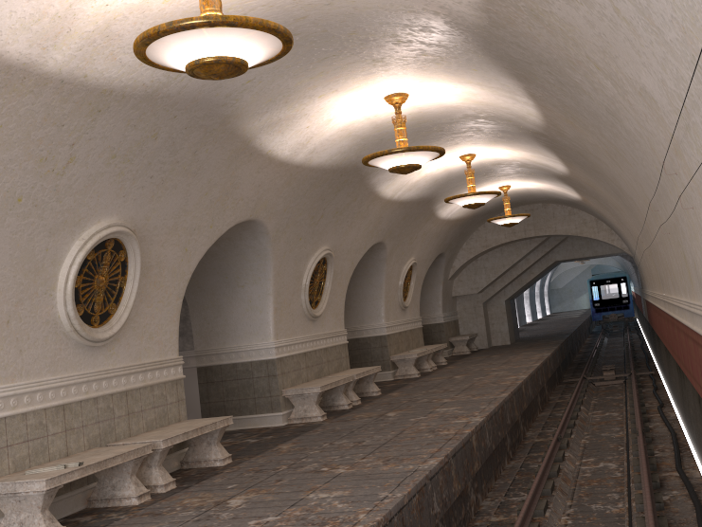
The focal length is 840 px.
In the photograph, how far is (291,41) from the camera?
5.38 meters

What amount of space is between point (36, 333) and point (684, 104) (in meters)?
5.89

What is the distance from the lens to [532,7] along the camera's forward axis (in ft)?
17.0

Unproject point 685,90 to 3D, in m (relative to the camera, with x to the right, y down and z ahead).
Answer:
(1.42, -0.73, 3.47)

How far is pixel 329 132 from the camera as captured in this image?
34.9 feet

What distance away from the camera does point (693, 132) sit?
3.78 meters

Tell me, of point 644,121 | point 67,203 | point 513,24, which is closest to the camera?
point 644,121

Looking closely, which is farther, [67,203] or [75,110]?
[67,203]

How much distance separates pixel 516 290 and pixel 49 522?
20922mm

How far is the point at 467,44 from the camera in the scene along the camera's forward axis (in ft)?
24.4

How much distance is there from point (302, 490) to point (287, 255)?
18.4 ft

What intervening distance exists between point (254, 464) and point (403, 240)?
9.62 meters

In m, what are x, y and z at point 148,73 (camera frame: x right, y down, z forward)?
(-1.70, -1.59, 7.10)

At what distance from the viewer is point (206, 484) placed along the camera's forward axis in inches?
327

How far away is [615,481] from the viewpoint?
11136 millimetres

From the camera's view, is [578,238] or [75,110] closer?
[75,110]

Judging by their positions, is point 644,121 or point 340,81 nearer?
point 644,121

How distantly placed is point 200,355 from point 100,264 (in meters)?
4.75

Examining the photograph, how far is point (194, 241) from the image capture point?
9.86 meters

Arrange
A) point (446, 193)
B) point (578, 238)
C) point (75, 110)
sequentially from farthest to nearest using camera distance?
point (578, 238)
point (446, 193)
point (75, 110)

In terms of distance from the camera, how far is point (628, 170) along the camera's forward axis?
322 inches

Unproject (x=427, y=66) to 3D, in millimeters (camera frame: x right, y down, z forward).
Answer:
(806, -2066, 8746)

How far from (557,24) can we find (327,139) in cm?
596
